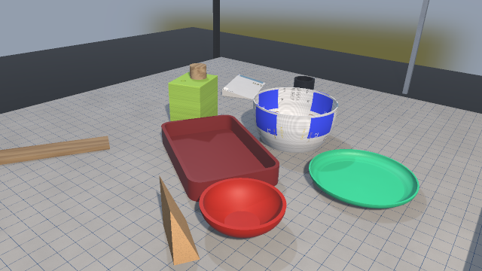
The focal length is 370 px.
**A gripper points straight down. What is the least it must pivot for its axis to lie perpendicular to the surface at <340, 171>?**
0 degrees

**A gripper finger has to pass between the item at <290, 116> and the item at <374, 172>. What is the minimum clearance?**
2.2 centimetres

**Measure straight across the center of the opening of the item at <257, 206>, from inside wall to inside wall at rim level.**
8.0 centimetres

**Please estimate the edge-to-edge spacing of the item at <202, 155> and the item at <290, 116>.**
1.6 centimetres

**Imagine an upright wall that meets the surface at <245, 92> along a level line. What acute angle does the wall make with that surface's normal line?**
12 degrees

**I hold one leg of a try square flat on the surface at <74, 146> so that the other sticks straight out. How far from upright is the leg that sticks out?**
2 degrees

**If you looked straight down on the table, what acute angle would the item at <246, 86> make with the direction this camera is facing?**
16 degrees

